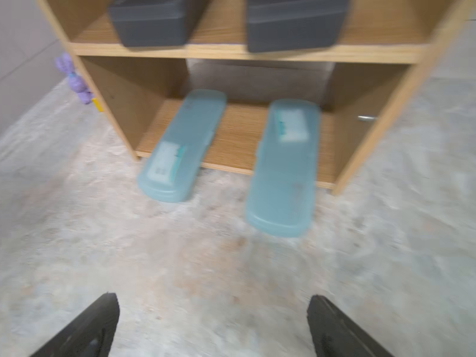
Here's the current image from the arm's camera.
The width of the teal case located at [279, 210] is 7.7 cm.
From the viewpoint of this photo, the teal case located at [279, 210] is 23.4 cm away.
